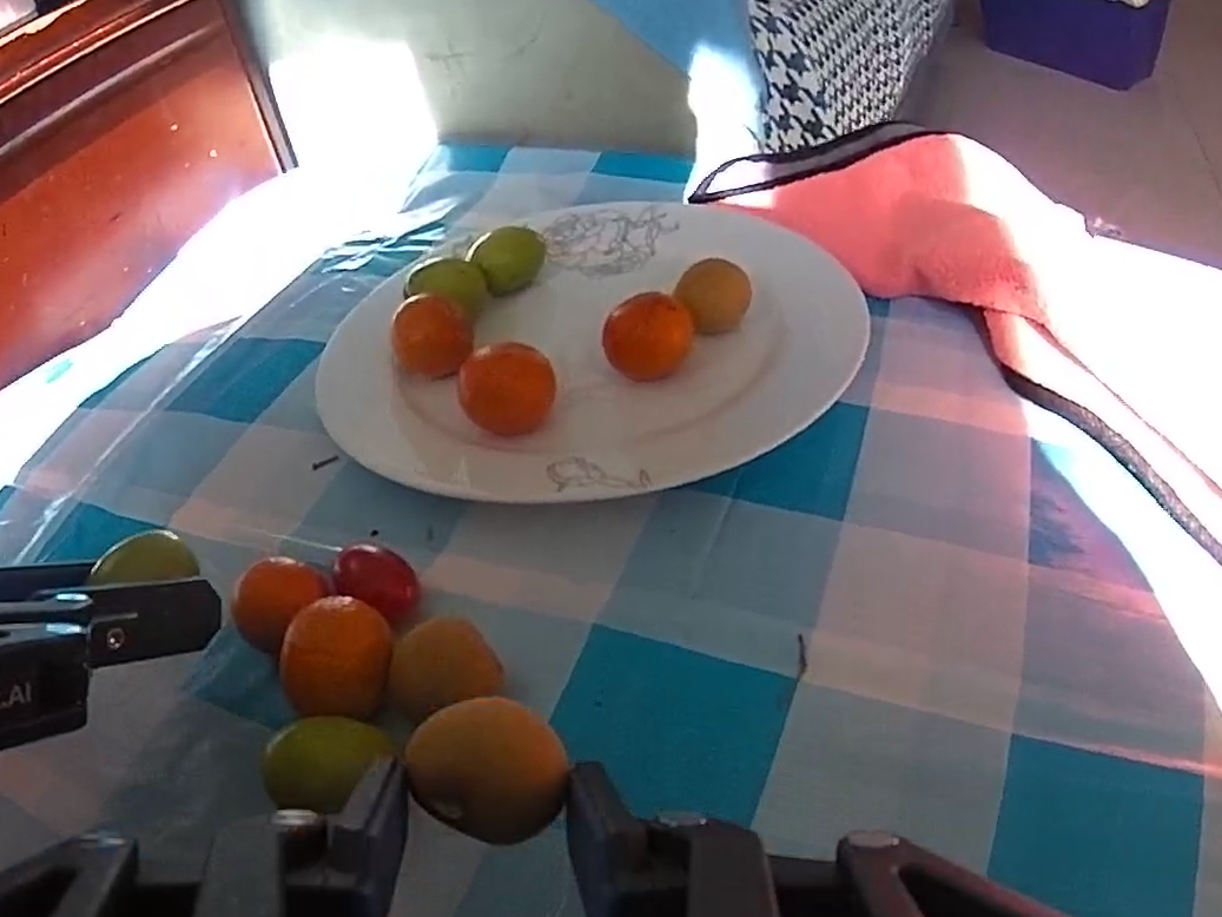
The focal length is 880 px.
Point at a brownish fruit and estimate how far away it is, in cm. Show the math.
Location: (442, 666)
Endpoints: (387, 683), (491, 648)
Apparent size = sqrt((491 - 387)^2 + (683 - 648)^2) = 110 px
Actual size: about 2.8 cm
Depth = focal length * actual size / apparent size = 880 * 2.8 / 110 = 22.4 cm
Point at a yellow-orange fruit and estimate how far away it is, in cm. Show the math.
Location: (487, 769)
Endpoints: (432, 713), (546, 826)
Apparent size = sqrt((546 - 432)^2 + (826 - 713)^2) = 161 px
Actual size: about 2.7 cm
Depth = focal length * actual size / apparent size = 880 * 2.7 / 161 = 14.8 cm
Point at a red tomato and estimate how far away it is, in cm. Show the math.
Location: (378, 576)
Endpoints: (338, 554), (420, 606)
Apparent size = sqrt((420 - 338)^2 + (606 - 554)^2) = 97 px
Actual size: about 2.9 cm
Depth = focal length * actual size / apparent size = 880 * 2.9 / 97 = 26.3 cm
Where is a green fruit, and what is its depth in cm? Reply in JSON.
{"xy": [324, 762], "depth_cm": 19.9}
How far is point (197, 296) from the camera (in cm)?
45.1
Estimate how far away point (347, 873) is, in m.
0.095
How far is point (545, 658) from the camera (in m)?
0.232
